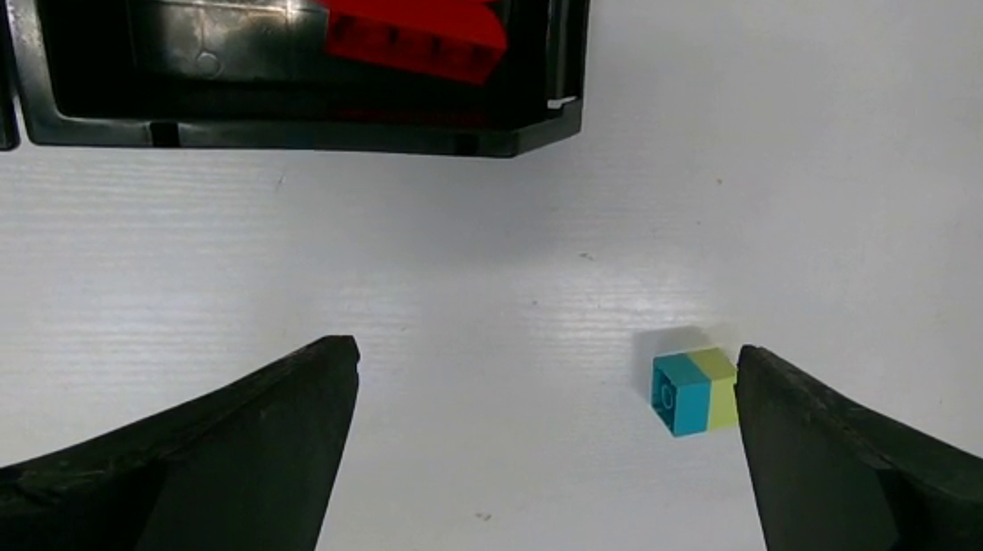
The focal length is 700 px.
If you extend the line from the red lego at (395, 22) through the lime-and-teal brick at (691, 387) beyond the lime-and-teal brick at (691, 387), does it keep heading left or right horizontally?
right
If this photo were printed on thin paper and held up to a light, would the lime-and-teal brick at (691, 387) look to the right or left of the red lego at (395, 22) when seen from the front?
right
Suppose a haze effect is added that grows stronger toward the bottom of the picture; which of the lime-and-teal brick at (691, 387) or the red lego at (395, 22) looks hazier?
the lime-and-teal brick
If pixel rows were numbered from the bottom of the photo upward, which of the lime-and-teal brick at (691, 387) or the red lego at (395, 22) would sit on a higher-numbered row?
the red lego
